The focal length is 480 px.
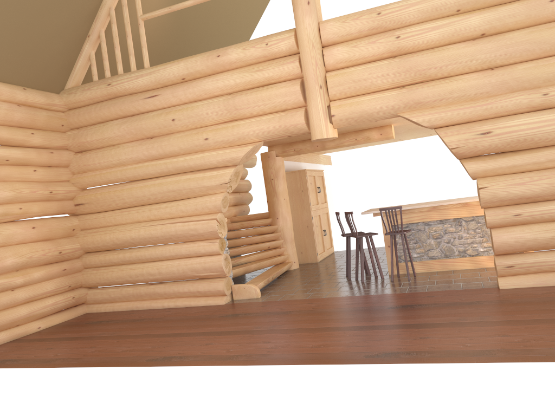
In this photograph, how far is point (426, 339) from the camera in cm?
517

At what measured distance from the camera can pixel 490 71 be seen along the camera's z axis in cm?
696

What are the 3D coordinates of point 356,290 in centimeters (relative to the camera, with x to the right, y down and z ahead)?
(135, 141, 818)

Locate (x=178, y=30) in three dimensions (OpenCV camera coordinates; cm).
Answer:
(-239, -427, 1156)

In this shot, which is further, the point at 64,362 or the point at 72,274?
the point at 72,274

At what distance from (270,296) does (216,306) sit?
988 millimetres

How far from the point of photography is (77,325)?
8.44 meters

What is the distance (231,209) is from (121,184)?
3245 millimetres

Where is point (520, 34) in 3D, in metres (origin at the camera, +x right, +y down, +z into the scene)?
(3.42, -2.45, 6.77)

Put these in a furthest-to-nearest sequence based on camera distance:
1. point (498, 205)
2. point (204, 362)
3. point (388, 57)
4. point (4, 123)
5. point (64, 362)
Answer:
1. point (4, 123)
2. point (388, 57)
3. point (498, 205)
4. point (64, 362)
5. point (204, 362)

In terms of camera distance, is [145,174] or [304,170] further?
[304,170]

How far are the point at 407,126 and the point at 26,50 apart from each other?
812 cm

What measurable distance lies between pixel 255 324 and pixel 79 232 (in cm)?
480

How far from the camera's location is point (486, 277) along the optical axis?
25.6ft

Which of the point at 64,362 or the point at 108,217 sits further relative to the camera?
the point at 108,217

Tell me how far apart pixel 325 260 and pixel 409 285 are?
14.6 feet

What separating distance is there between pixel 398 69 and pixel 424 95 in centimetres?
56

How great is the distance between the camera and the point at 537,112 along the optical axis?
678 cm

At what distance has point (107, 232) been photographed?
366 inches

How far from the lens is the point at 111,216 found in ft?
30.9

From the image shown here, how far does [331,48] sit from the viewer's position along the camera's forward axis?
25.4ft

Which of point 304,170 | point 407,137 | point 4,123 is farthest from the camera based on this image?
point 407,137

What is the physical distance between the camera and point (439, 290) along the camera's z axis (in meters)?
7.36
